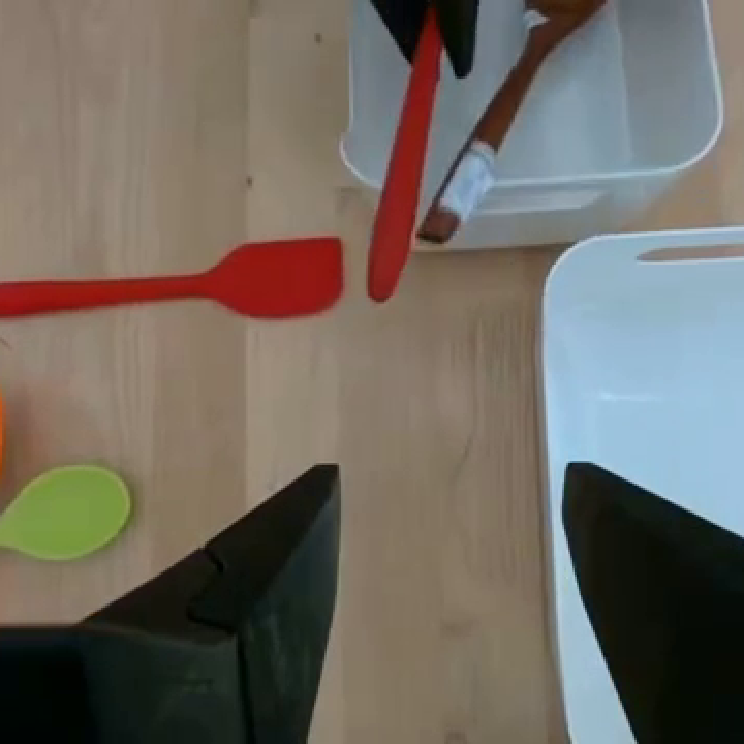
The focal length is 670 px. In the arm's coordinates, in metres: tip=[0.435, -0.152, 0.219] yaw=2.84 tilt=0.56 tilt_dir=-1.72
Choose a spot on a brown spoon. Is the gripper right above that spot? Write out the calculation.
Brown spoon: pixel (517, 94)
Going straight down, the gripper lands at: (449, 501)
Error right in the image ≈ 0.031 m
Error up in the image ≈ 0.173 m
Image right, in the arm's axes = (cos(yaw), sin(yaw)) = (cos(2.84), sin(2.84)) = (-0.955, 0.297)
Image up, in the arm's axes = (-sin(yaw), cos(yaw)) = (-0.297, -0.955)
Move = error right × image right + error up × image up = 0.031 × (-0.955, 0.297) + 0.173 × (-0.297, -0.955) = (-0.081, -0.156) m
Target = tip + move = (0.435, -0.152) + (-0.081, -0.156) = (0.354, -0.308) m
Length of the move = √((-0.081)² + (-0.156)²) = 0.176 m
Lined up (within 0.02 m)? 0.176 ≥ 0.02, so no
